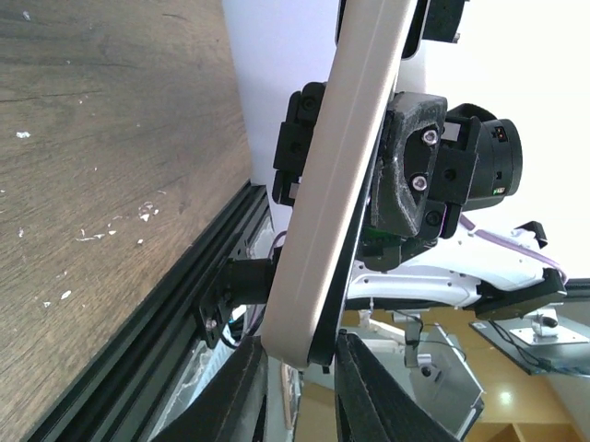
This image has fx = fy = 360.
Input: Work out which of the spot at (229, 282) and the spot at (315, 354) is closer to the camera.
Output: the spot at (315, 354)
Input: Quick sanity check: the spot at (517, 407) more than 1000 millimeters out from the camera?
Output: yes
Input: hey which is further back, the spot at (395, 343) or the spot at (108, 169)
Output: the spot at (395, 343)
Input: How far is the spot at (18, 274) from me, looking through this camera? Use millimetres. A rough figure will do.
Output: 208 millimeters
